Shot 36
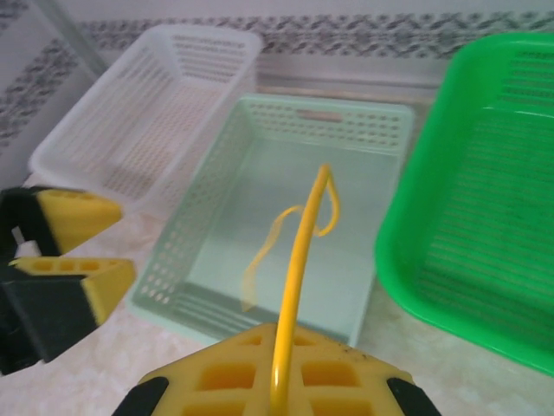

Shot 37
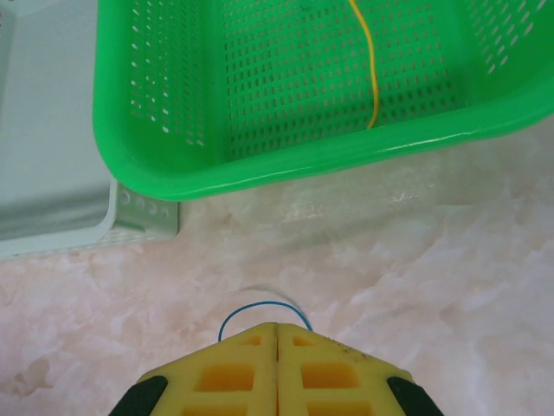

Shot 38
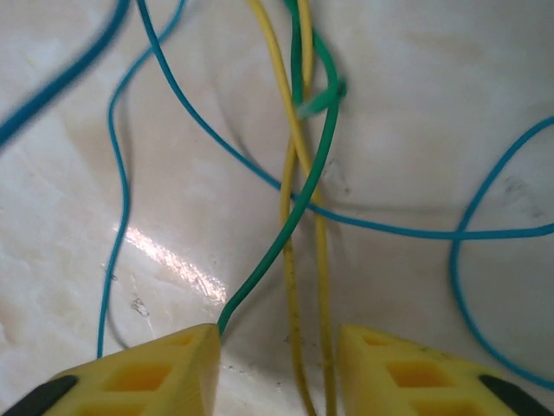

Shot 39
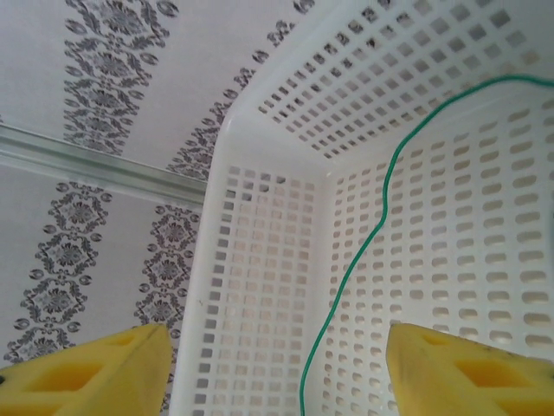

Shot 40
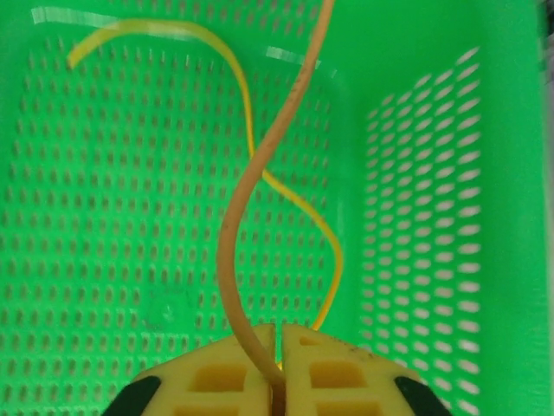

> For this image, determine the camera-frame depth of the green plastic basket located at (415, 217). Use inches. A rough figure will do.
6
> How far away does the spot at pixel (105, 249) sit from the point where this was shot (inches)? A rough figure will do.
7
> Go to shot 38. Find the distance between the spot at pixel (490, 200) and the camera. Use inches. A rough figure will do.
4
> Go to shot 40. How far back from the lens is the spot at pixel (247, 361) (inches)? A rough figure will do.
3
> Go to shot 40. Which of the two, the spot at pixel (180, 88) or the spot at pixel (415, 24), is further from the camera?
spot at pixel (180, 88)
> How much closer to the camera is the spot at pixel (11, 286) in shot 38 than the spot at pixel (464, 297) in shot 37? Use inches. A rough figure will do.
3
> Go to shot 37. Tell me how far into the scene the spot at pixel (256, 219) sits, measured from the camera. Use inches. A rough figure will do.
10
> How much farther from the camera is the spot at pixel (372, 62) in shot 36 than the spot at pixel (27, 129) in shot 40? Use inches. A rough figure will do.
15
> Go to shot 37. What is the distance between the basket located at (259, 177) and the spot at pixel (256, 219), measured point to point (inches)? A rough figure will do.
4
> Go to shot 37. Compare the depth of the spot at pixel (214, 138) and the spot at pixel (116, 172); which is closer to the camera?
spot at pixel (116, 172)
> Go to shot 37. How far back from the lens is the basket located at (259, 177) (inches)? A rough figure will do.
6
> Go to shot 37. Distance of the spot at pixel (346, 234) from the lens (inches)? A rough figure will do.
9
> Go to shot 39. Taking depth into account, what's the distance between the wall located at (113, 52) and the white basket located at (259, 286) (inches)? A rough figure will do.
9
